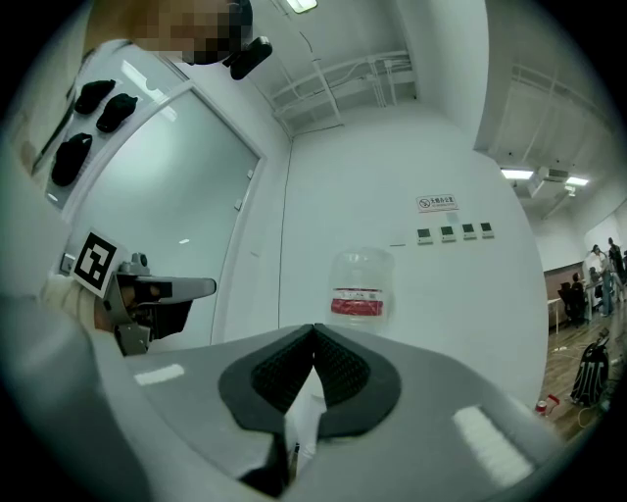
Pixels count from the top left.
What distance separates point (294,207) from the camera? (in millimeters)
It's roughly 1187 mm from the lens.

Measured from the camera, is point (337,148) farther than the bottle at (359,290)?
Yes

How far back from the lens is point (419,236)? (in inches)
Its depth is about 28 in.

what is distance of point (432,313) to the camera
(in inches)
23 in from the camera.

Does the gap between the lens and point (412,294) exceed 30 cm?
Yes

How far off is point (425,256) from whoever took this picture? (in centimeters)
68 cm.

